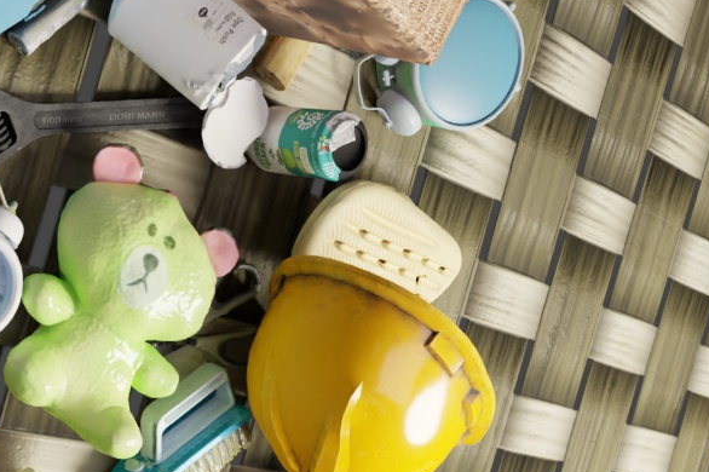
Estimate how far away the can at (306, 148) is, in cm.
89.5
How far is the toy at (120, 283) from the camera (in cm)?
82.2
